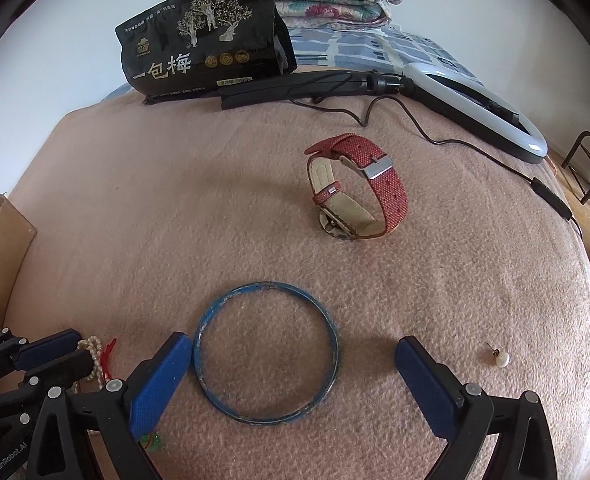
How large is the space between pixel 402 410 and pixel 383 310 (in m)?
0.051

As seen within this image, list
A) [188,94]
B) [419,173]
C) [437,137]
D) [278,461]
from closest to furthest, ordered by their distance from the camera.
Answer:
[278,461] → [419,173] → [437,137] → [188,94]

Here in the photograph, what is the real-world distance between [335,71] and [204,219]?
21.7 centimetres

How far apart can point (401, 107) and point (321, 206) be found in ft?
0.607

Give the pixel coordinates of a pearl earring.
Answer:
[501, 357]

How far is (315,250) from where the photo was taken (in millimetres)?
135

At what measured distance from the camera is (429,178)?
0.167 metres

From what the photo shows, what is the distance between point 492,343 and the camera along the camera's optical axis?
97 millimetres

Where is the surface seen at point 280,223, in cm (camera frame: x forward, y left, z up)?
(14.7, 0.9, 1.0)

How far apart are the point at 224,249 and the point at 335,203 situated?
7.1 cm

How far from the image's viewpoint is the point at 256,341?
0.109 m

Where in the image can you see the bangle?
(265, 352)

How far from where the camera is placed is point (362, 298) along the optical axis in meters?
0.118

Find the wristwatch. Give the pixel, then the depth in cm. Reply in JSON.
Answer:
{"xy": [355, 188], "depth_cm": 16.0}

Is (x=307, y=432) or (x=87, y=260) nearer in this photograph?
(x=307, y=432)

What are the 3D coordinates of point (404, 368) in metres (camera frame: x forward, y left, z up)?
(0.089, -0.048, -0.055)

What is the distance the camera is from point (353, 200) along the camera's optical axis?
14.9cm

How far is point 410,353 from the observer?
0.086m

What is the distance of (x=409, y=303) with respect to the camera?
115 mm

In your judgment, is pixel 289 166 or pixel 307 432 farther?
pixel 289 166
